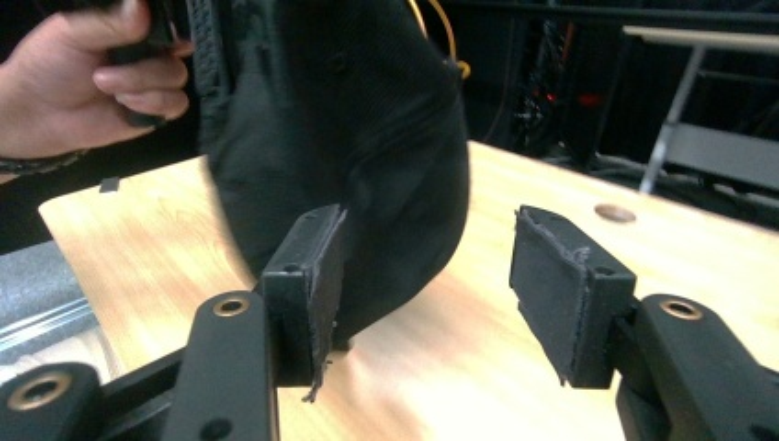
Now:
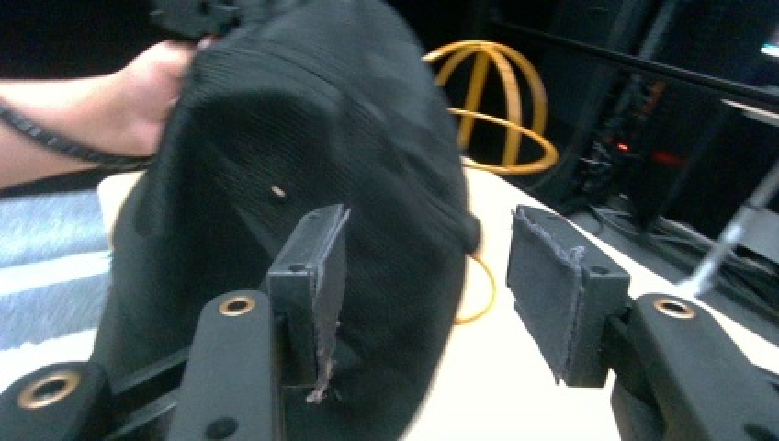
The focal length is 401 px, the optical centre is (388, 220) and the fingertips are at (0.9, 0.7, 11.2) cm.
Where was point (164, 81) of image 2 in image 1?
[76, 56]
